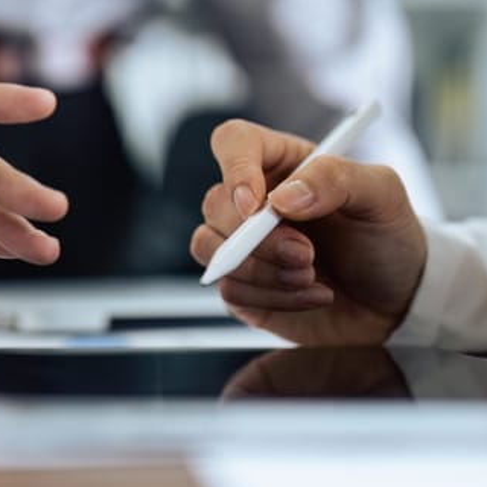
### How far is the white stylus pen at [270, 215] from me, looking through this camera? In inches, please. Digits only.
28.3

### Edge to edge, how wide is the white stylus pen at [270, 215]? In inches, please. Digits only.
0.3

